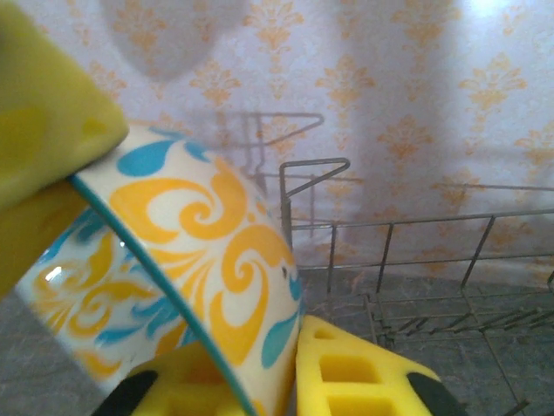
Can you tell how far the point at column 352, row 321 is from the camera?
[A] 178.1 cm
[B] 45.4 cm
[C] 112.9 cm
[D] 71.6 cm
[B]
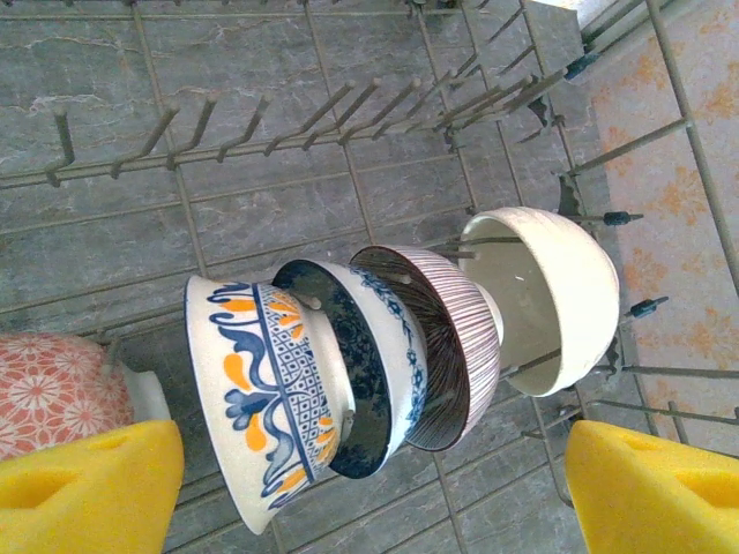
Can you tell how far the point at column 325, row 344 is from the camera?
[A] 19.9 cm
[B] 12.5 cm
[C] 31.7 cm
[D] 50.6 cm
[A]
